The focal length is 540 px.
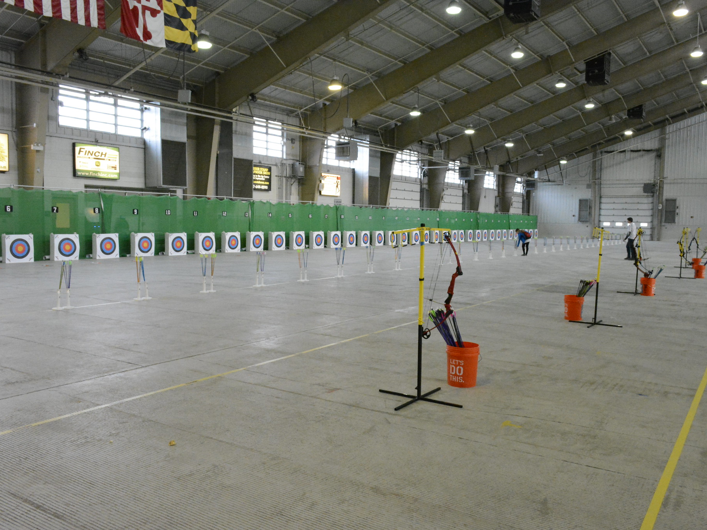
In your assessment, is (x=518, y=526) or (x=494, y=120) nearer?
(x=518, y=526)

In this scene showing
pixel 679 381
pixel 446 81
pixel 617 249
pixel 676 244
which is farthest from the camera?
pixel 676 244

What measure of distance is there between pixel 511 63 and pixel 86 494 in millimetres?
31400

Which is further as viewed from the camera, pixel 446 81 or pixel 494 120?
pixel 494 120

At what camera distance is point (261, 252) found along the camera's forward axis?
15361 mm

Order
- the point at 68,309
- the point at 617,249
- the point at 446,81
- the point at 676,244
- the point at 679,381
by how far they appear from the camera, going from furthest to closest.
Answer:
the point at 676,244
the point at 617,249
the point at 446,81
the point at 68,309
the point at 679,381

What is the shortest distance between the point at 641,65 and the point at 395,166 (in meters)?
18.8

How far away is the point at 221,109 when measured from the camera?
87.5ft

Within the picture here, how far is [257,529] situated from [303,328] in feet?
20.1

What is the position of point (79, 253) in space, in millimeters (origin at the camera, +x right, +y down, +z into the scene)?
(-11339, -466, 22455)

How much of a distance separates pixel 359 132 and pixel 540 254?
1540cm

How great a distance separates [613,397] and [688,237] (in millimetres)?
55098

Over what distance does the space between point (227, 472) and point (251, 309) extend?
24.2 feet

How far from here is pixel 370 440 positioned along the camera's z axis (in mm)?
4557

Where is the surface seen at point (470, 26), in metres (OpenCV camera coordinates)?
(5.41, -11.06, 24.77)

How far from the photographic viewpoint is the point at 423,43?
26.1 m

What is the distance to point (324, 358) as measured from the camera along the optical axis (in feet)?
24.0

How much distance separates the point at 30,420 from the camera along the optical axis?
497 cm

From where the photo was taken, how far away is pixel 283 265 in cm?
2133

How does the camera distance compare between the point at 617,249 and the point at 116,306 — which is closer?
the point at 116,306

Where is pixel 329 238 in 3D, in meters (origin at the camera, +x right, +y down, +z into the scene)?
(-1.50, -1.69, 34.01)

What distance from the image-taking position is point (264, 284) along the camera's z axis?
15289 millimetres

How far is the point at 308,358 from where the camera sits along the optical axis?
7295 millimetres
